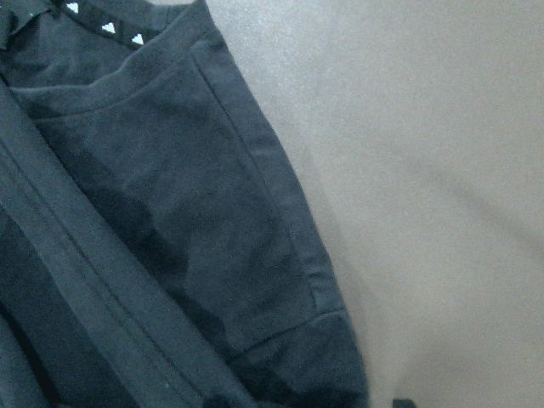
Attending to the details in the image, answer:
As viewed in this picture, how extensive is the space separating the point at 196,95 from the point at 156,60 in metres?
0.03

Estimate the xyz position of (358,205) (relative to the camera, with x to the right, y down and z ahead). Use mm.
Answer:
(34, 1, 158)

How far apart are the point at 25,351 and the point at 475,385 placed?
186mm

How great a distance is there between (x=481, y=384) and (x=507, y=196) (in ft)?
0.23

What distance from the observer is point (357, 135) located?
0.534 ft

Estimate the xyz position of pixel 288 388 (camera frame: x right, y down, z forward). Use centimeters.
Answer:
(0.6, 7.1, 15.0)

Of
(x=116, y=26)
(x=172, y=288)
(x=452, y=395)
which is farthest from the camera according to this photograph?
(x=116, y=26)

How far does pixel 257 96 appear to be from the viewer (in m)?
0.17

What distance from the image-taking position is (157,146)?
0.18 m

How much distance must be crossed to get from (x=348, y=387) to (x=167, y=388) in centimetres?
6.9

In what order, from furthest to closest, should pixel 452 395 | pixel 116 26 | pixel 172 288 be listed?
pixel 116 26, pixel 172 288, pixel 452 395

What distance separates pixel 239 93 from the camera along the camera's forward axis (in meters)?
0.17

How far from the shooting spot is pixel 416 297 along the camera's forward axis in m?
0.15

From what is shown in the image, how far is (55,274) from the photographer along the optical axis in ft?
0.57

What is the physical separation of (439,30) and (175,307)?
6.22 inches

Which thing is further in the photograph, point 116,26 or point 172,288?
point 116,26

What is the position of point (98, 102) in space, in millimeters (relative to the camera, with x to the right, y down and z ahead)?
(-83, -48, 186)

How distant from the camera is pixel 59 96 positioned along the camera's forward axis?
19.1 cm

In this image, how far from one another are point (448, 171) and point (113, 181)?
0.471 ft

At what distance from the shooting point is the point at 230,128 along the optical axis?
0.17 metres

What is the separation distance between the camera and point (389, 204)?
0.16m

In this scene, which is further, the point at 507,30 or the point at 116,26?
the point at 116,26
